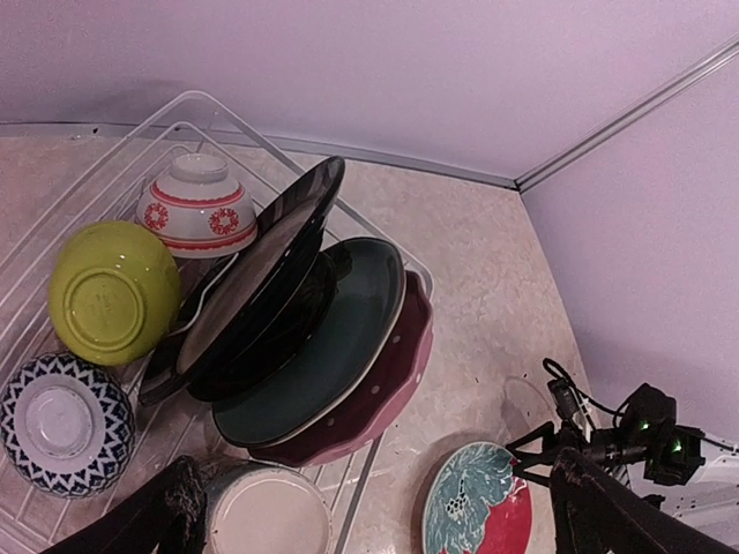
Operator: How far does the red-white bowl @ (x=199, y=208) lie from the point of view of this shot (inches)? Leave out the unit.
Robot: 11.6
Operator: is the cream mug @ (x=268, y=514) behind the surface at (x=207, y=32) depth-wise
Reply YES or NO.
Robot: NO
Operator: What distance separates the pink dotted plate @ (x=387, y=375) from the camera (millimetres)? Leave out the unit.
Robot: 251
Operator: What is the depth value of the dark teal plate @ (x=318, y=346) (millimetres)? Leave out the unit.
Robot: 267
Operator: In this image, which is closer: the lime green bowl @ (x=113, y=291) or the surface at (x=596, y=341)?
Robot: lime green bowl @ (x=113, y=291)
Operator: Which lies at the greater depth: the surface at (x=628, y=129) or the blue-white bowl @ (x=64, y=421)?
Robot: surface at (x=628, y=129)
